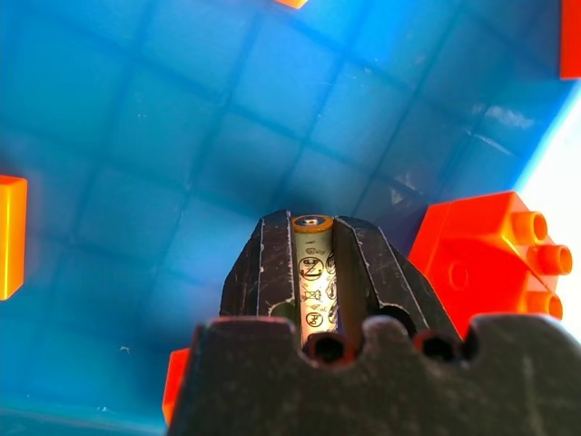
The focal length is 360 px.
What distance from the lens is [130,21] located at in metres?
0.089

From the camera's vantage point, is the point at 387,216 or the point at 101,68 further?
the point at 387,216

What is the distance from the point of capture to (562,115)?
12.7 centimetres

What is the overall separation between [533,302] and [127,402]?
12.7cm

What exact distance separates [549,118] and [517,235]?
0.062 metres

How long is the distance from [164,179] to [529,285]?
0.105 meters

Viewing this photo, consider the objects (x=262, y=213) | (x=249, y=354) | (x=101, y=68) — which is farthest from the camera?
(x=262, y=213)

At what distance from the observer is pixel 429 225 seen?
0.390ft

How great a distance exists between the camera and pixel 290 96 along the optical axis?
10.4 centimetres

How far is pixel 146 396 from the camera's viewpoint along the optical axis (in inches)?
4.64

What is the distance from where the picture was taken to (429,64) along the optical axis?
0.367ft

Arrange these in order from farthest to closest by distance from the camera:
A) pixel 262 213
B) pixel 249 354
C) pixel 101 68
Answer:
pixel 262 213 > pixel 101 68 > pixel 249 354

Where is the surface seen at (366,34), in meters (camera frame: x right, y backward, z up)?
(0.024, -0.104, 0.053)

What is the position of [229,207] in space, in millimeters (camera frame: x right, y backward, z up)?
(-17, -108, 3)

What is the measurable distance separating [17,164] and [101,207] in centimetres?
2.2

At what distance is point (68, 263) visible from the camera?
0.334 ft

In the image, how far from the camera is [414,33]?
4.24 inches

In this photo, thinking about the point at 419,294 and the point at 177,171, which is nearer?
the point at 419,294

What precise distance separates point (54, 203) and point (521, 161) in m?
0.153

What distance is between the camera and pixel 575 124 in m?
0.130

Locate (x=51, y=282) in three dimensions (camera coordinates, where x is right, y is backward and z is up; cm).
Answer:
(-6.7, -10.2, -1.9)

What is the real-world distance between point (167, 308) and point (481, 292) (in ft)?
0.310

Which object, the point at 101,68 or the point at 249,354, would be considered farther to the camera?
the point at 101,68
